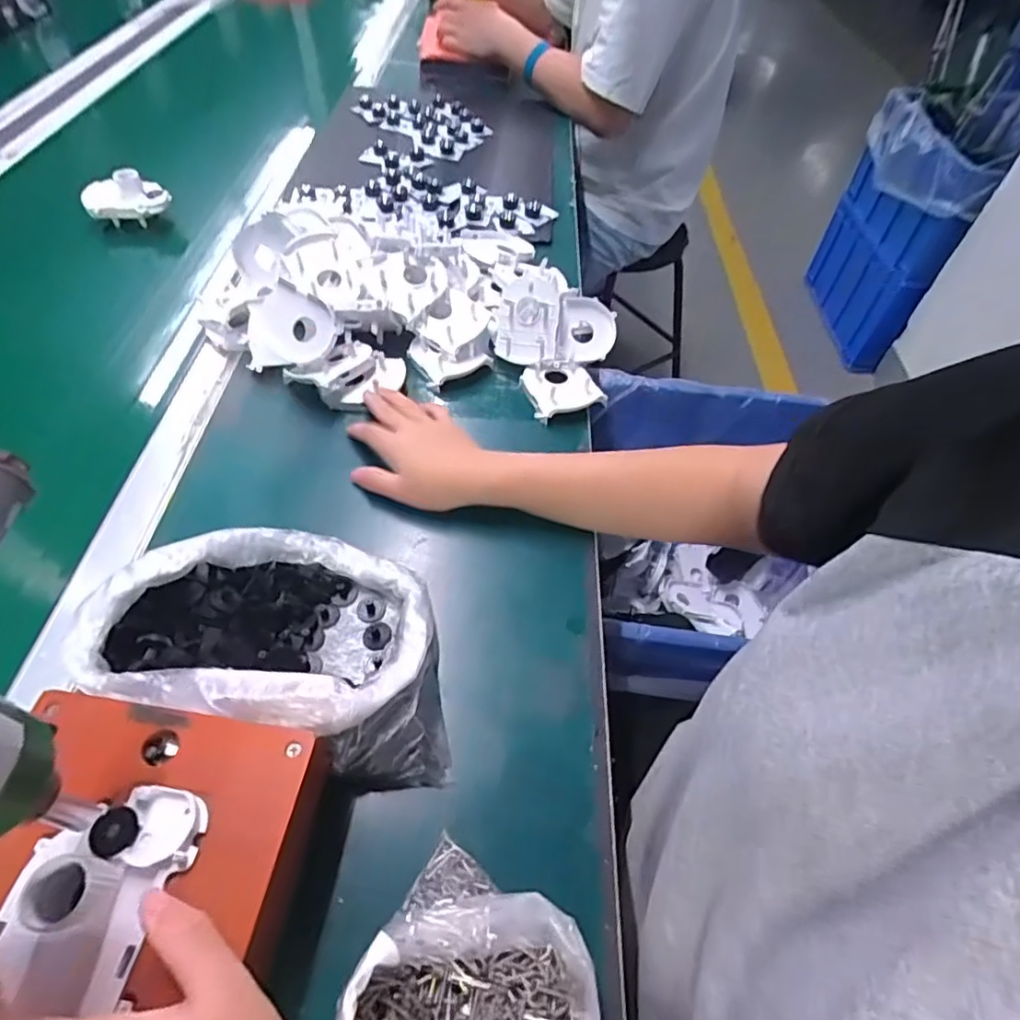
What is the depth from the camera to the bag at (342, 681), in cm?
38.4
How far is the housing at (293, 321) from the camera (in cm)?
55.9
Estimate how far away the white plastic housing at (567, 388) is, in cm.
56.3
